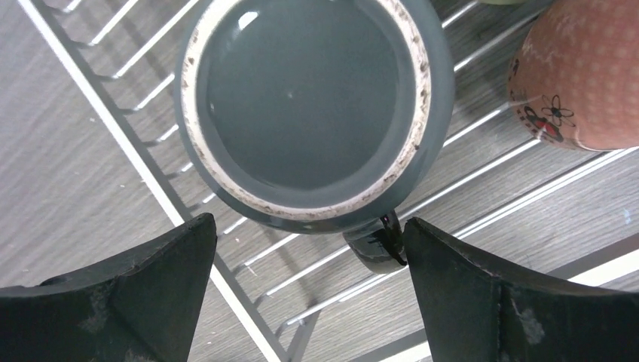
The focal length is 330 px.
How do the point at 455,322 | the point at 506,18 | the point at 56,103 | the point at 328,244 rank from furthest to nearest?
the point at 56,103
the point at 328,244
the point at 506,18
the point at 455,322

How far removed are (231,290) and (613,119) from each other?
0.596 feet

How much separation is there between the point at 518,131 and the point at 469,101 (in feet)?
0.11

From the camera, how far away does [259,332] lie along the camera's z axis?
184 mm

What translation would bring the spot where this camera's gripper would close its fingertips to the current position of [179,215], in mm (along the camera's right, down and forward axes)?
(-73, -1, 31)

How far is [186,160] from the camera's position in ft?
0.81

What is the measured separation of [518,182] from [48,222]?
1.251 ft

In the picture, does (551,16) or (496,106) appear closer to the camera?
(551,16)

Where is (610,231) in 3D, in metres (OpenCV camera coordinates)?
(0.180, 0.029, 0.196)

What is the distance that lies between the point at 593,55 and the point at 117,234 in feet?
1.05

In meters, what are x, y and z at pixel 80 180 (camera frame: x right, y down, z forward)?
(-0.201, -0.004, 0.275)

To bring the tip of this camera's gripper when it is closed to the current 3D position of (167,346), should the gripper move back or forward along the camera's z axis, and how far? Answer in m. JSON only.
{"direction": "back", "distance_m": 0.049}

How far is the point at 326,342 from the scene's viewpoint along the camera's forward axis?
25.5 centimetres

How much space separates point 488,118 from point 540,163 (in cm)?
4.2

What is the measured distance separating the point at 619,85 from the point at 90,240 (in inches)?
13.98

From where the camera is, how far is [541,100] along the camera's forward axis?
12.5 cm

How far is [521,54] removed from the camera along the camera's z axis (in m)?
0.14

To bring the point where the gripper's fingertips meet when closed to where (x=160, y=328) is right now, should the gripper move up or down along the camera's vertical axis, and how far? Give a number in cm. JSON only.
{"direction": "down", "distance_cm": 2.5}

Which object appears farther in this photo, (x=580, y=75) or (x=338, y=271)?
(x=338, y=271)

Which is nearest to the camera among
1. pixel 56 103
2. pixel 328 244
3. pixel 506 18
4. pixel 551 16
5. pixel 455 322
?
pixel 455 322

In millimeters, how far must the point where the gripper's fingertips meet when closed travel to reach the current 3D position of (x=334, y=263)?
100

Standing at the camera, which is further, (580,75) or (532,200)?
(532,200)

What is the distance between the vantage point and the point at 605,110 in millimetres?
101

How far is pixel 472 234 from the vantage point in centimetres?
21.4

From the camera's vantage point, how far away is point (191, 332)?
0.12 metres

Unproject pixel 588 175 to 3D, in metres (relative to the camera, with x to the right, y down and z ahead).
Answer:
(0.163, -0.006, 0.193)

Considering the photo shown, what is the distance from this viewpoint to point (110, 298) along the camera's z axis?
0.237 feet
